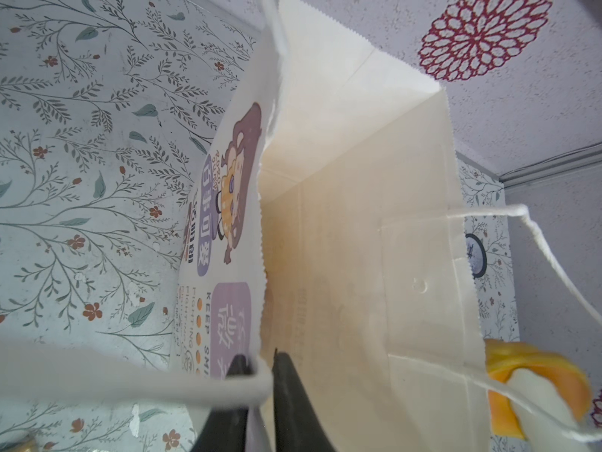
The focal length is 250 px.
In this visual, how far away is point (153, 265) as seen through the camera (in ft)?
0.968

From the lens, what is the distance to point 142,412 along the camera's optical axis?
0.264 meters

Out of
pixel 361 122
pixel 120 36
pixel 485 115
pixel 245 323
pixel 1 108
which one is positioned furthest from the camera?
pixel 485 115

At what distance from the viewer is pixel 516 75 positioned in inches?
21.54

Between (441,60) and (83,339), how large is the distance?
707 millimetres

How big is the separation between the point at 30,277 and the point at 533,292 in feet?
3.334

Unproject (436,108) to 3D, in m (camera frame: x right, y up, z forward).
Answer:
(0.081, 0.067, 0.167)

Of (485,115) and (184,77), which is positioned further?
(485,115)

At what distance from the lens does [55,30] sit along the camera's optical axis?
28.1 centimetres

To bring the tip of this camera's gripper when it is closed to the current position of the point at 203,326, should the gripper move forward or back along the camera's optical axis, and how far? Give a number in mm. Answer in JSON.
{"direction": "forward", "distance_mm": 67}

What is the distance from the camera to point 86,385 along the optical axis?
0.799 feet

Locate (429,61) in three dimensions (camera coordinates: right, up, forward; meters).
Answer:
(0.242, 0.297, 0.526)

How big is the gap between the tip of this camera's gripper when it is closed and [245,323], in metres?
0.017

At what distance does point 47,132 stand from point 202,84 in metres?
0.212

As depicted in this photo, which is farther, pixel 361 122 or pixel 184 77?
pixel 184 77

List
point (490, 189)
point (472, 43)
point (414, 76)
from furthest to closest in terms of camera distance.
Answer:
point (490, 189) > point (472, 43) > point (414, 76)

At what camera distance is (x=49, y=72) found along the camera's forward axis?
270 mm

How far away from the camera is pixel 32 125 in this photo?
0.827ft

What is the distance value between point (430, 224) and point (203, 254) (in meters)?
0.150

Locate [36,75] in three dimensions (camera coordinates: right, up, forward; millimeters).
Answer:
(-320, 171, 262)

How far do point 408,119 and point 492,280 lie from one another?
0.653 meters

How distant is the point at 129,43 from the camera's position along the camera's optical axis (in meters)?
0.327

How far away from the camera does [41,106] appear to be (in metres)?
0.260

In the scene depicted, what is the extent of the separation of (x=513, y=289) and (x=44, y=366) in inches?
36.44

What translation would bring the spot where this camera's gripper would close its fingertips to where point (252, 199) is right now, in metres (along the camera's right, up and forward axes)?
(-0.006, 0.060, 0.008)

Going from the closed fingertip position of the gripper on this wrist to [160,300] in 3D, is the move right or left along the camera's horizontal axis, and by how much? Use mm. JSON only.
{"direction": "left", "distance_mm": 160}
